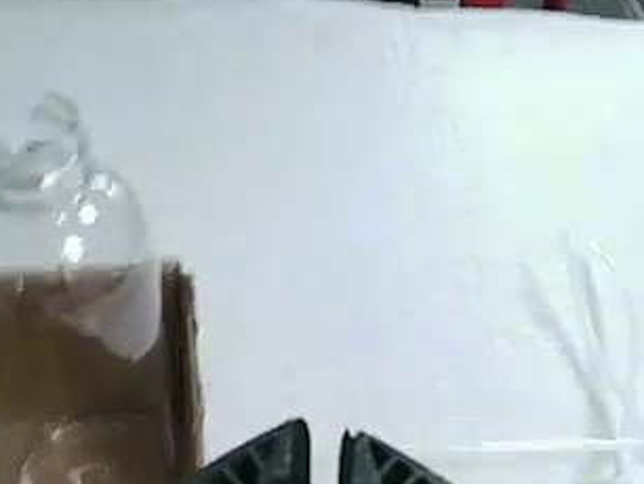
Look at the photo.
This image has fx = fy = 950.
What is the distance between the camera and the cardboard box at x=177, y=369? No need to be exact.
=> Around 23 centimetres
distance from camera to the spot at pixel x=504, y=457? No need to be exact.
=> Around 27 centimetres
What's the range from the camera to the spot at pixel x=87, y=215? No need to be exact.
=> Around 19 centimetres
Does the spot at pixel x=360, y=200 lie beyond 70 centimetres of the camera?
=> No
